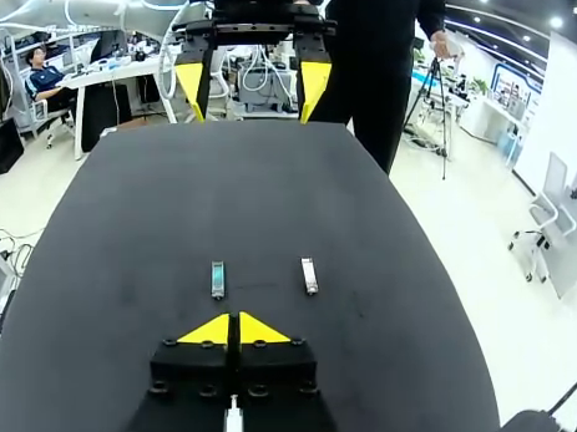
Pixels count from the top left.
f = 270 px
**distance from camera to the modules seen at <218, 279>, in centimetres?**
Around 30.7 cm.

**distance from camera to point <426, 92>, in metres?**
Maybe 1.985 m.

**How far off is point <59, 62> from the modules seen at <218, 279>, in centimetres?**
It comes to 450.0 cm.

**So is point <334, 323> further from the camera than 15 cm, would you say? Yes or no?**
Yes.

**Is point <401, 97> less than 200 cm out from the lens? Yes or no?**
Yes.

